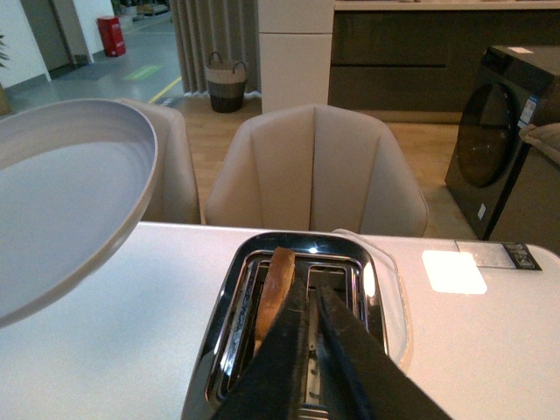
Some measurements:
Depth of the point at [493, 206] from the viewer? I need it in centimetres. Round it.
Looks like 169 centimetres.

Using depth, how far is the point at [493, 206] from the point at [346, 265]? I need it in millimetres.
It's about 1652 millimetres.

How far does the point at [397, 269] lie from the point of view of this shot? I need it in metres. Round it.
I'd estimate 0.61 metres.

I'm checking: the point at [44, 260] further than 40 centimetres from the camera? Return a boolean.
False

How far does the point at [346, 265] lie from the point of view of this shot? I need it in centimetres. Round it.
36 centimetres, roughly.

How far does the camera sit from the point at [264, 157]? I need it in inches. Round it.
Approximately 32 inches.

